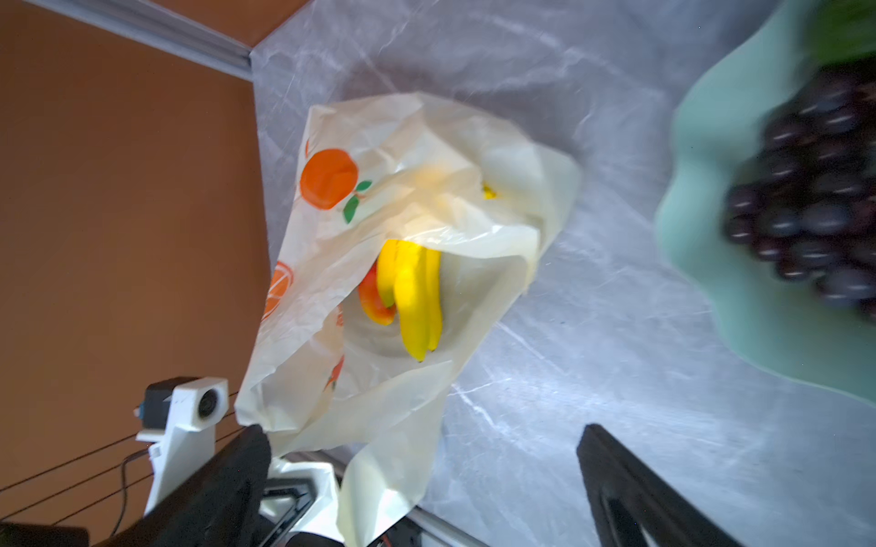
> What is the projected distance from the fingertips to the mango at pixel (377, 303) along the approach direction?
Close to 26.5 centimeters.
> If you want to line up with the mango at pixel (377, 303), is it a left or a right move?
Going by the photo, left.
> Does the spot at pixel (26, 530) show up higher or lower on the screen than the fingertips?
In the picture, the spot at pixel (26, 530) appears lower than the fingertips.
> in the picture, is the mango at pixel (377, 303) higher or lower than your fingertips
The mango at pixel (377, 303) is higher in the picture.
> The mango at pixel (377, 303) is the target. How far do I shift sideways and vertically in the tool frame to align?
You'd move 6.8 centimeters to the left and 12.3 centimeters down.
